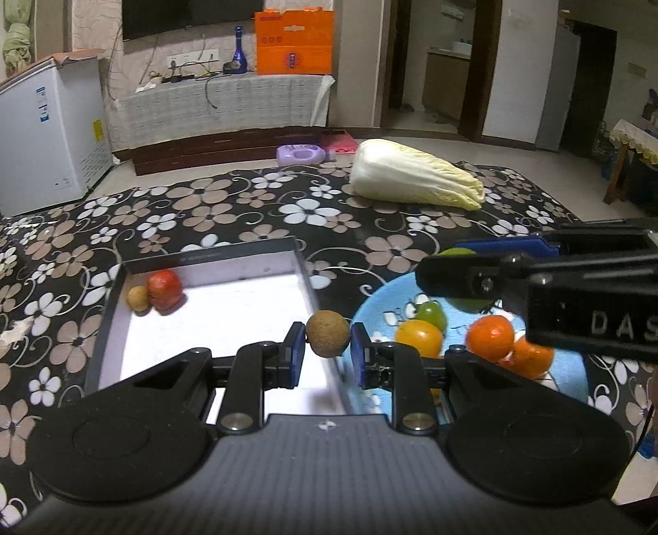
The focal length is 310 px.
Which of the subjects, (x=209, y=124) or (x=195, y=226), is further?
(x=209, y=124)

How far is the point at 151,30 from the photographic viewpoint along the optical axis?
1.268 meters

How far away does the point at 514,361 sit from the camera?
0.647 feet

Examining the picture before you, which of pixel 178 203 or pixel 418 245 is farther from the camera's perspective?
pixel 178 203

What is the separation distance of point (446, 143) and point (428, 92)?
118.7cm

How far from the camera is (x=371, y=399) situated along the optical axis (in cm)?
19.0

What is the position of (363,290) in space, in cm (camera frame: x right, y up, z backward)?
(3.4, -3.1, -29.2)

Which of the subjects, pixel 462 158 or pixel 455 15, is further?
pixel 455 15

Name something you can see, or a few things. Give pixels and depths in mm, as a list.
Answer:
- yellow-orange fruit (420, 338): 209 mm
- dark-walled box (107, 313): 201 mm
- blue plate (378, 301): 240 mm
- round brown fruit (327, 338): 144 mm
- small green fruit (432, 315): 232 mm
- red fruit (165, 289): 239 mm

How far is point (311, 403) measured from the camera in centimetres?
19.7

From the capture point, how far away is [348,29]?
1.593 metres

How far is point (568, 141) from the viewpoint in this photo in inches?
112.79

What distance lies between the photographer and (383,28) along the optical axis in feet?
5.314

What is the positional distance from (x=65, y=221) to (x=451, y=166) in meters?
0.619

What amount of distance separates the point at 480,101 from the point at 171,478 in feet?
9.411

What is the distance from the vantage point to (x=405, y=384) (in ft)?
0.253

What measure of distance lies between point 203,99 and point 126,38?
840mm

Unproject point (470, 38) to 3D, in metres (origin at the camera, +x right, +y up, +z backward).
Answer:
(1.645, 2.546, -2.596)
